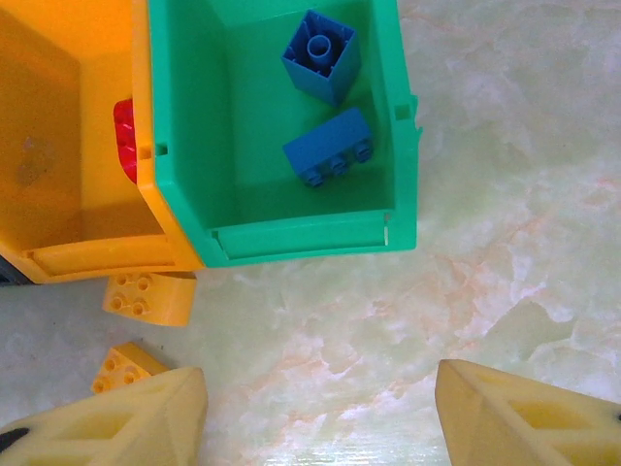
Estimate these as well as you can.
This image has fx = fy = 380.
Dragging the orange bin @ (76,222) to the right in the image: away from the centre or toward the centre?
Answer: toward the centre
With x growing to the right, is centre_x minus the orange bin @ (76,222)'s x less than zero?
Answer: no
